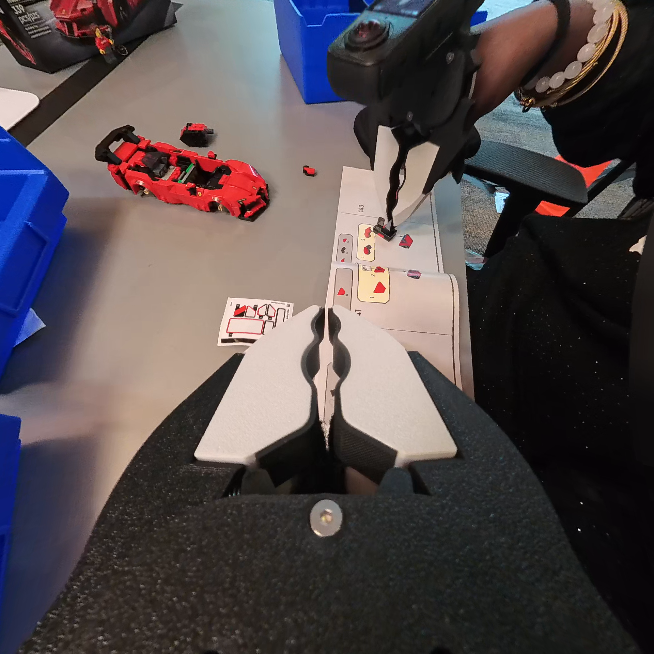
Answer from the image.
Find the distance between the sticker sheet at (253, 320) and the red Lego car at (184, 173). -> 20.9 centimeters
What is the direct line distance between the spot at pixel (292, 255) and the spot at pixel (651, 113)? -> 33.9 centimeters
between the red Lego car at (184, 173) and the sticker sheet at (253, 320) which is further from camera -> the red Lego car
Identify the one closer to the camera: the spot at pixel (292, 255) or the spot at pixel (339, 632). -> the spot at pixel (339, 632)
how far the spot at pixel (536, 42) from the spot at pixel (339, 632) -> 34.1 centimeters
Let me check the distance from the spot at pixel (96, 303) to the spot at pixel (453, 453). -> 32.1 centimeters
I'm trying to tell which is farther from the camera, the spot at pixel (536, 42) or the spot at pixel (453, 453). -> the spot at pixel (536, 42)
